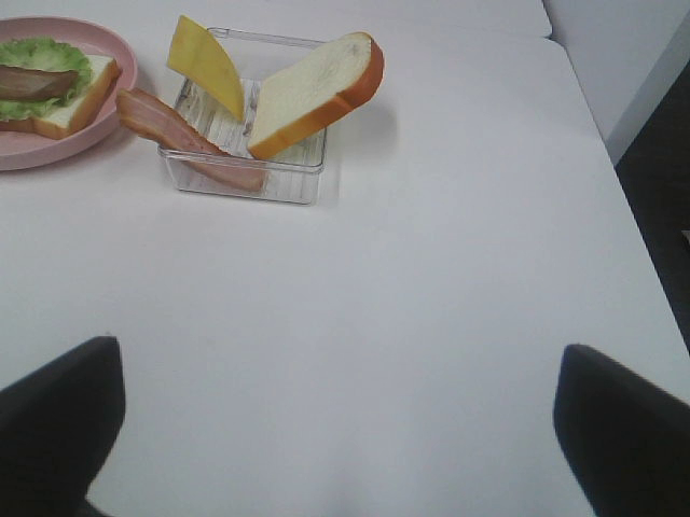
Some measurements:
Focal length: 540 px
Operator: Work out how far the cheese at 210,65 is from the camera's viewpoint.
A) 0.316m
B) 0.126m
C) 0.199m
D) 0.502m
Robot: D
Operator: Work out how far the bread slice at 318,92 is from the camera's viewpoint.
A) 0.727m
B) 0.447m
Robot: B
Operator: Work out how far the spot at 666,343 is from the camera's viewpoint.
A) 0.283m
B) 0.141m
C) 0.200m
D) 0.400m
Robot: D
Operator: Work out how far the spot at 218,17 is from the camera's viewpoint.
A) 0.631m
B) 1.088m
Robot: A
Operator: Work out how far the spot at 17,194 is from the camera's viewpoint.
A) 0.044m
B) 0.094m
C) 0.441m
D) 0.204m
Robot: C
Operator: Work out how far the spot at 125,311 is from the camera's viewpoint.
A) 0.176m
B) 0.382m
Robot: B
